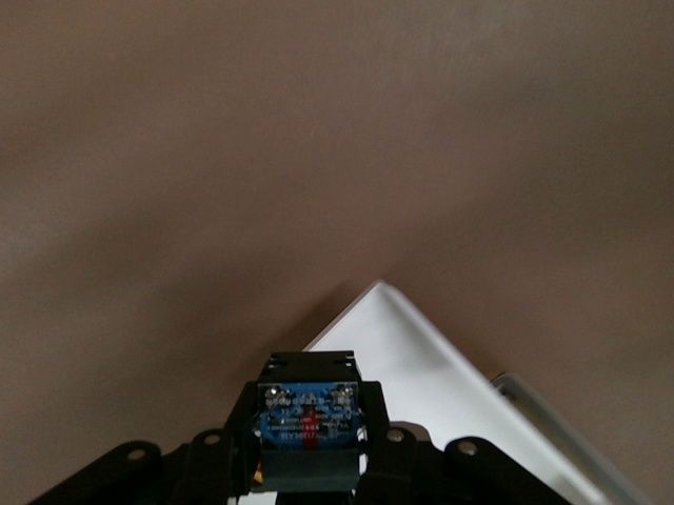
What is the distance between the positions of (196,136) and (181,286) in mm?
121

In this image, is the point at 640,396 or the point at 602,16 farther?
the point at 640,396

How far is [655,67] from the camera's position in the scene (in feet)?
1.05

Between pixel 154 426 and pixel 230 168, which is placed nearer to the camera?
pixel 230 168

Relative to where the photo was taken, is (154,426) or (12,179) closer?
(12,179)

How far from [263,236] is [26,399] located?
0.25 metres

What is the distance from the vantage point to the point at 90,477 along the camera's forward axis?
0.10 m

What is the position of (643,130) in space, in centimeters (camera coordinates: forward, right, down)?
(33.2, 25.1, -10.2)

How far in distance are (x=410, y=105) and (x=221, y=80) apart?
0.472 feet

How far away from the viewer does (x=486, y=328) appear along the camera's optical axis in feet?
1.19

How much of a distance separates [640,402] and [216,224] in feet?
1.41

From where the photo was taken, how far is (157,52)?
294 mm

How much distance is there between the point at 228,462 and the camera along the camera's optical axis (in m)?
0.10

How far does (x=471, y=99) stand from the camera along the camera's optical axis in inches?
12.49

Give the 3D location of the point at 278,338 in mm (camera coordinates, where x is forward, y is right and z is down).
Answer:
(350, -52, 72)

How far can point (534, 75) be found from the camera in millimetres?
316

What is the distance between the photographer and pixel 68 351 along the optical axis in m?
0.34
